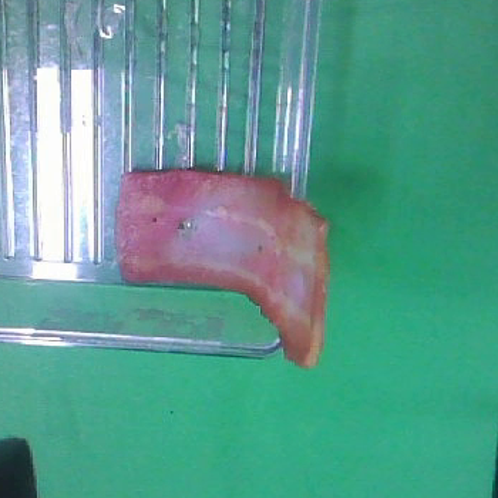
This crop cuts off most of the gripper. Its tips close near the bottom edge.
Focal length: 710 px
> left/right distance from the fingertips to the bacon
Answer in inches. Use a full sentence.
Laterally, the bacon lies away from the gripper tips by 0.3 inches to the left.
> At what distance from the camera does the bacon appear, in inches? Use a full sentence.
The bacon is at a depth of 10.1 inches.
